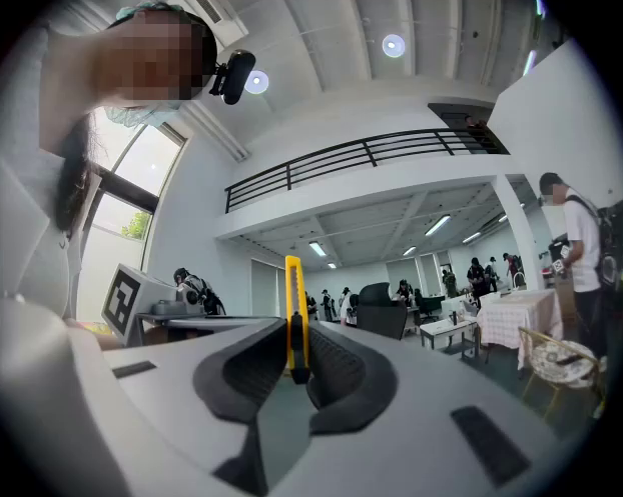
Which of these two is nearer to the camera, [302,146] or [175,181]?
[175,181]

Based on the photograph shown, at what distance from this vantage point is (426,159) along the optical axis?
6.005 ft

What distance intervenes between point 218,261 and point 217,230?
0.610 meters

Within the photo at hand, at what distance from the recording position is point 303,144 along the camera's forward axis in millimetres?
2815

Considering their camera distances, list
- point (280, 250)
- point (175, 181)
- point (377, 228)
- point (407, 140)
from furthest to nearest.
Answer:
point (280, 250), point (377, 228), point (407, 140), point (175, 181)

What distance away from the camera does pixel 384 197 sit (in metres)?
2.050

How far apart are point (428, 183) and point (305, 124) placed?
2.904 m

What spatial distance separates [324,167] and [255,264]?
2.903 meters

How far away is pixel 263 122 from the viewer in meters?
3.278

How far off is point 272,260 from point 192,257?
260.5 cm

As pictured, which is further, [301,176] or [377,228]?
[377,228]

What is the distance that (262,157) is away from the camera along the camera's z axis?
3.075 meters

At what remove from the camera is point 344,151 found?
2.500 m

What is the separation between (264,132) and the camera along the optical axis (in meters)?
3.225

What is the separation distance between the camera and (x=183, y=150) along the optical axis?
6.507ft

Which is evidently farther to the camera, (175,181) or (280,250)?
(280,250)

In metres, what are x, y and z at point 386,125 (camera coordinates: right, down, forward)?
(1.564, -2.539, 2.443)

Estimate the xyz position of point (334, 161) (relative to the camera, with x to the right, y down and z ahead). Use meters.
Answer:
(0.418, -1.582, 2.514)

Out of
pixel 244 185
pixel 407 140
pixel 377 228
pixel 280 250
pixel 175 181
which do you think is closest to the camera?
pixel 175 181

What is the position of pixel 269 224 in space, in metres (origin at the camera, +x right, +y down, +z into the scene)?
(-0.700, -0.407, 2.473)

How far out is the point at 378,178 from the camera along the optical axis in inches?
77.82

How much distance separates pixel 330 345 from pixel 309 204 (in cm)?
222.1

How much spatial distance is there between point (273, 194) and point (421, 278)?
5252 millimetres
